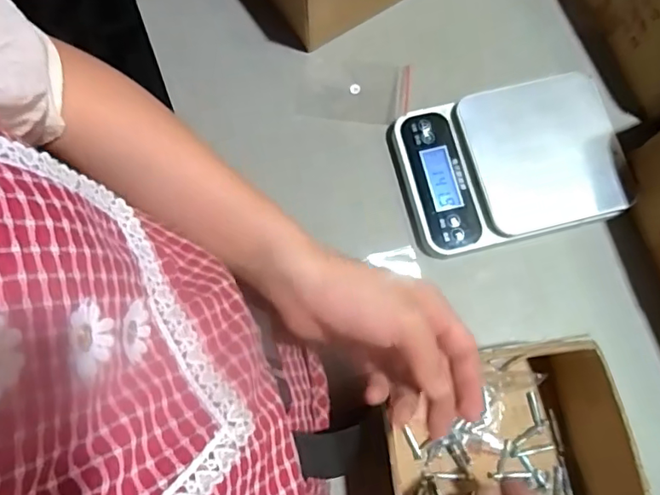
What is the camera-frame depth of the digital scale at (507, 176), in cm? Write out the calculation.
Opposite edges: (400, 190), (616, 138)
Actual span across the line of sight ≈ 21.0 cm
Apparent span = sqrt((616 - 400)^2 + (190 - 138)^2) = 222 px
Focal length ≈ 540 px
Distance = focal length * actual span / apparent span = 540 * 21.0 / 222 = 51.1 cm
